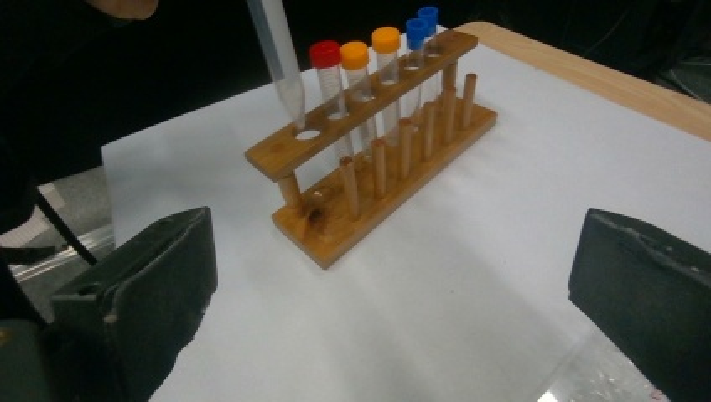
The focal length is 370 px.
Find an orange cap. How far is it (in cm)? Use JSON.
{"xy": [386, 36], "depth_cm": 26.5}
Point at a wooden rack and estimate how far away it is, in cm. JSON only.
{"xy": [332, 213], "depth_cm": 30.0}
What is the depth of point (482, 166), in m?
0.339
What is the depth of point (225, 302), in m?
0.269
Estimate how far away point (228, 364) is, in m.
0.237
